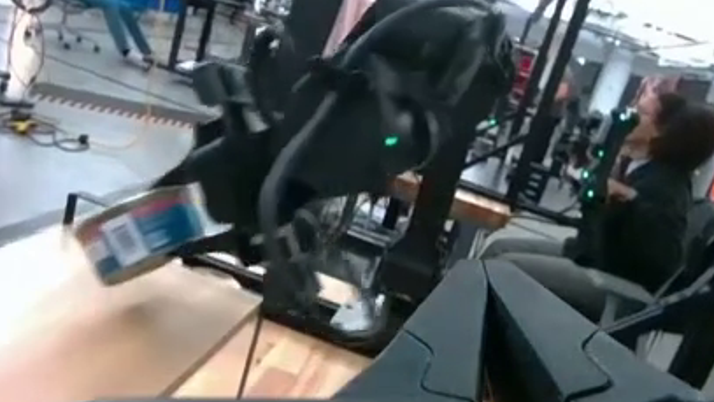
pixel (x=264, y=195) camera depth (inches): 13.8
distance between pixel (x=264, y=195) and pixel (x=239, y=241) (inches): 3.1
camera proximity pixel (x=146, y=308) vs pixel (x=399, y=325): pixel (x=146, y=308)
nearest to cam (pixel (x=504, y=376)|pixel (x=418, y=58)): pixel (x=504, y=376)
